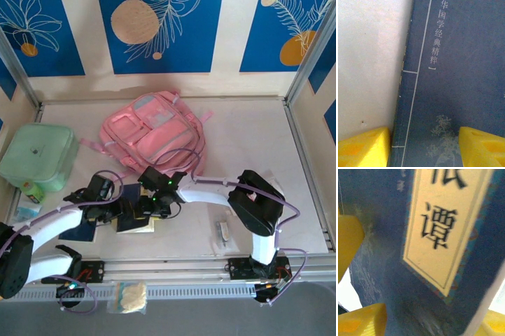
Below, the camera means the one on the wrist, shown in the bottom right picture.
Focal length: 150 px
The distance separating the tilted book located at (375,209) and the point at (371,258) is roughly thirty-seven millimetres.
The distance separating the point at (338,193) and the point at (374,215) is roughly fifty-six millimetres.
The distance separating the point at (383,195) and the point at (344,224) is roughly twenty-six millimetres.
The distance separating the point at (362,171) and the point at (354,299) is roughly one hundred sixty-seven millimetres.
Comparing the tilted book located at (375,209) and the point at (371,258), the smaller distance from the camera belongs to the tilted book located at (375,209).
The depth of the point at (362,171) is ninety-one millimetres.
